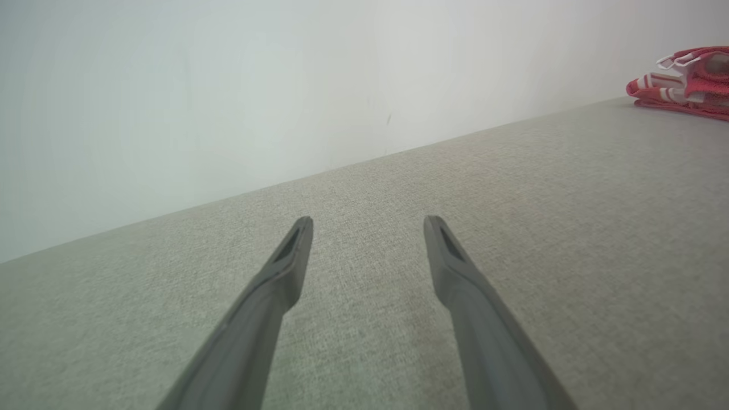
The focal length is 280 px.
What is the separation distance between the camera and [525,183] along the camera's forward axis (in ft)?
0.697

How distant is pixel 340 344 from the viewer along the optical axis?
0.123 metres

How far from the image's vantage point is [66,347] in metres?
0.140

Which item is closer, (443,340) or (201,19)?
(443,340)

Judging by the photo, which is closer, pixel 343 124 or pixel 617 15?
pixel 343 124

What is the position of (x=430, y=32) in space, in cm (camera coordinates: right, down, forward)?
(10.8, -30.7, 45.0)

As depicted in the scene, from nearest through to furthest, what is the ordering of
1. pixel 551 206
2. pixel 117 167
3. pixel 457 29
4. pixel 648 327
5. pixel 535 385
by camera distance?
pixel 535 385
pixel 648 327
pixel 551 206
pixel 117 167
pixel 457 29

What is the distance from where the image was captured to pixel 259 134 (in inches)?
17.09

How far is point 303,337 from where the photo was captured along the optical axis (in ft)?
0.418

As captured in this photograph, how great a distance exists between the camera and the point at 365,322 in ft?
0.426

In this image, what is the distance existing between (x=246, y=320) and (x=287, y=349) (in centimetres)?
6.9

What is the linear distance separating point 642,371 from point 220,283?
0.204 m

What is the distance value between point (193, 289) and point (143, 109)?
34.9 cm

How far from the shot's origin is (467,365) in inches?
2.85

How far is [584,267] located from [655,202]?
0.302ft

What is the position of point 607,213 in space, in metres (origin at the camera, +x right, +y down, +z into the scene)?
(0.153, -0.002, 0.169)

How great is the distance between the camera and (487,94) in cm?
53.8

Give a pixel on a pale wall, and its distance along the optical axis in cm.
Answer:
(228,85), 39.2 cm
